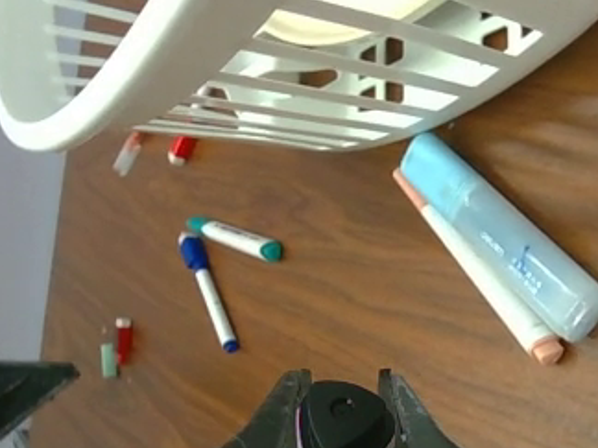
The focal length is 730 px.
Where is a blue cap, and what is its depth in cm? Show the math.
Location: (436, 172)
Edges: (420, 192), (456, 155)
Size in the image = √((456 - 420)² + (192 - 155)²) = 52 px
Actual size ≈ 2.2 cm
Distance = focal length · actual size / size in the image = 730 · 2.2 / 52 = 30.9 cm
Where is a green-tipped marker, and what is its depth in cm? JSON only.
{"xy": [215, 231], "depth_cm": 49.3}
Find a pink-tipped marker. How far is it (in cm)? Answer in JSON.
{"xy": [534, 334], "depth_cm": 27.1}
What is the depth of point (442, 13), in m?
0.31
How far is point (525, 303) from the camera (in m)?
0.28
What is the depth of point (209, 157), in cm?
53.3
